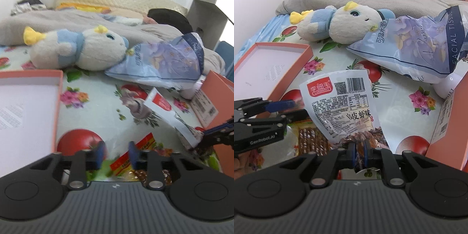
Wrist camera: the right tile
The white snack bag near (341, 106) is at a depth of 15.2 cm.
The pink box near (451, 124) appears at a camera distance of 13.9 cm.
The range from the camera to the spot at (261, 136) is 12.9 cm.
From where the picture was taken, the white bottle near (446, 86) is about 19.6 cm away.
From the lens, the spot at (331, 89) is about 15.2 cm away.
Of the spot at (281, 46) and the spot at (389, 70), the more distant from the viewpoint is the spot at (281, 46).
